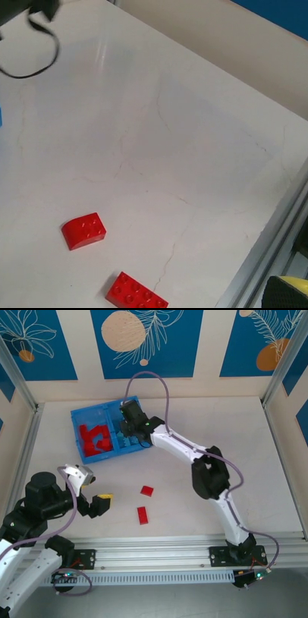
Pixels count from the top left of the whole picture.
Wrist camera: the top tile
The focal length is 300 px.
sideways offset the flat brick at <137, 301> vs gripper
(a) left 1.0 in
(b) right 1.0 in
(b) right 1.0 in
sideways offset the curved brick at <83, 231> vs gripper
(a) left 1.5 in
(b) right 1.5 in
(a) left 1.5 in
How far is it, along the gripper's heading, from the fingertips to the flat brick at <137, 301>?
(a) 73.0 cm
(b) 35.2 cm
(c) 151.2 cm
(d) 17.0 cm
(d) 17.0 cm
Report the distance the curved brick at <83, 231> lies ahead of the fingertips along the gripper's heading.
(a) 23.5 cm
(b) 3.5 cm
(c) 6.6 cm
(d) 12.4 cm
(a) 23.5 cm
